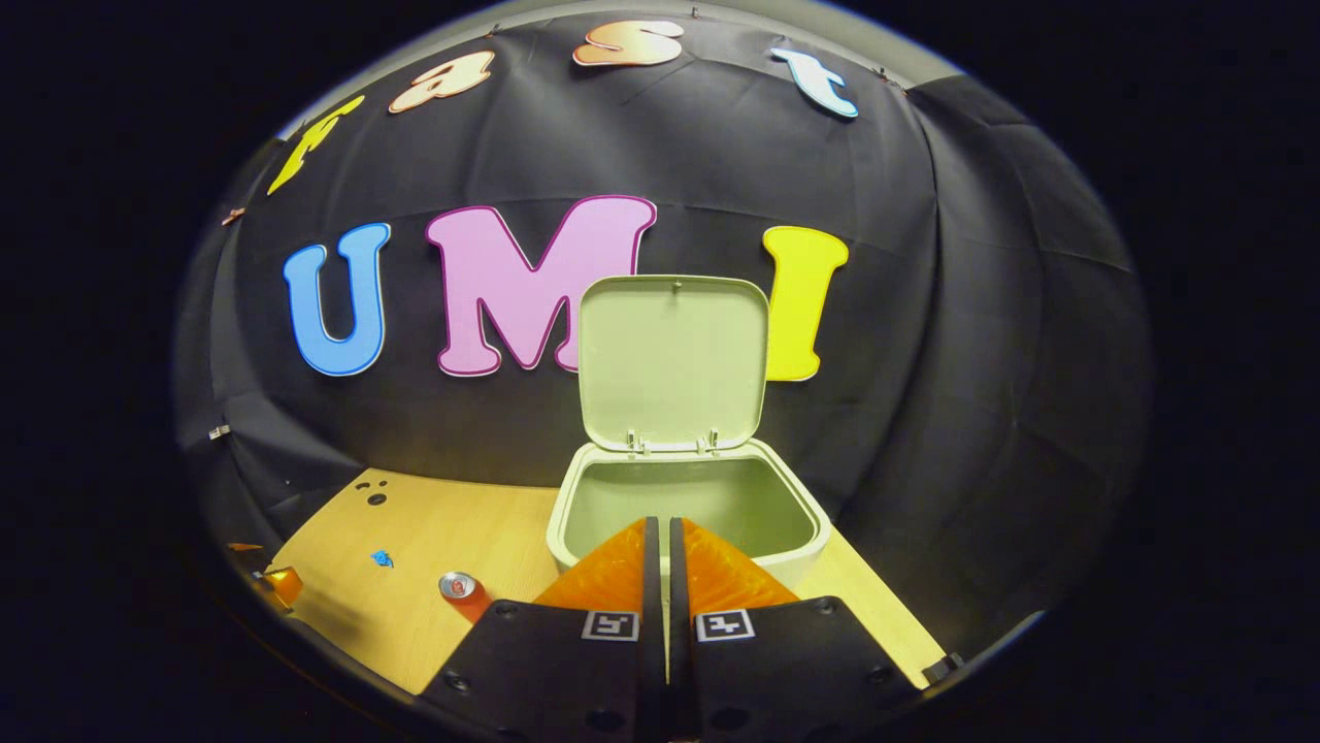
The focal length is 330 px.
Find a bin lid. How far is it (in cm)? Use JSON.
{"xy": [671, 328], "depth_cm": 30.9}
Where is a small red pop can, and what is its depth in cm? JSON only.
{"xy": [465, 594], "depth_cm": 25.7}
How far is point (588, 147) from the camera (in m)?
0.353
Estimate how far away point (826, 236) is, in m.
0.439
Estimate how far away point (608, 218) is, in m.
0.403
